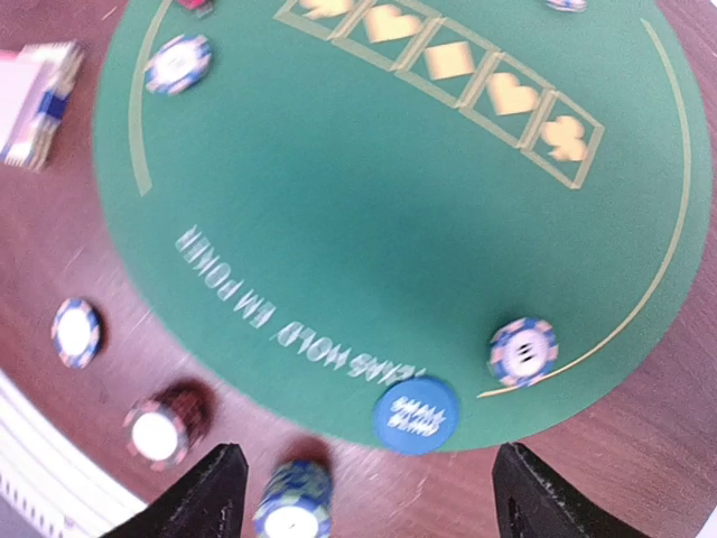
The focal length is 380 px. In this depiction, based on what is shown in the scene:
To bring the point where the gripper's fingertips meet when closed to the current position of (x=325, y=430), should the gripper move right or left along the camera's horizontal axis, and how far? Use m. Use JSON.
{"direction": "left", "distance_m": 0.024}

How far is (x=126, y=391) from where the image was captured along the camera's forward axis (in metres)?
0.20

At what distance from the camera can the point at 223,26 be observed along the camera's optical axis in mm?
206

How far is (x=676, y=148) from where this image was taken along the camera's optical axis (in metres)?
0.22

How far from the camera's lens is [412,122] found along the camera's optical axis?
0.693 ft

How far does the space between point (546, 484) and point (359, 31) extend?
247 millimetres

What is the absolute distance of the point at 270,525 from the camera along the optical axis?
0.536 ft

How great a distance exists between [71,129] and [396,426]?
29.7cm

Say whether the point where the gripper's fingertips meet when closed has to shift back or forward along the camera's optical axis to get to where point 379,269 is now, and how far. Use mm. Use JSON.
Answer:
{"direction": "forward", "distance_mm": 118}

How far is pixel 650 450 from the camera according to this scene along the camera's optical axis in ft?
0.72

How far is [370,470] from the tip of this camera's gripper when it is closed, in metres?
0.14

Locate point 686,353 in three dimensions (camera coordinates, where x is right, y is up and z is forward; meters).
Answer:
(0.256, -0.069, 0.221)

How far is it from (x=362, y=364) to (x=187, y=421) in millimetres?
105

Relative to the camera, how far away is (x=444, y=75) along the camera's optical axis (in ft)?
0.70

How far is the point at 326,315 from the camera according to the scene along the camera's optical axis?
0.684 ft

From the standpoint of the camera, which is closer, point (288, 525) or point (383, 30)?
point (288, 525)

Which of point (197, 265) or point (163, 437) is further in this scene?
point (197, 265)

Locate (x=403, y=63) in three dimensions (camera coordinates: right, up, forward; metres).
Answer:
(0.025, 0.125, 0.211)

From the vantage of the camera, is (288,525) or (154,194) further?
(154,194)

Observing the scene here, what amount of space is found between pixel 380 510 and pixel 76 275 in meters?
0.25

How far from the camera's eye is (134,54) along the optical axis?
204 millimetres

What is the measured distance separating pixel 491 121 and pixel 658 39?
210 mm

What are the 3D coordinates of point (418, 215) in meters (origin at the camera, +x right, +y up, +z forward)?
(0.030, 0.028, 0.211)

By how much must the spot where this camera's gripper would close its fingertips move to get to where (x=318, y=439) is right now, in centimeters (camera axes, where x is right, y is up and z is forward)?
(-2.9, -4.9, 11.8)

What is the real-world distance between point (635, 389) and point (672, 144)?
0.628 ft
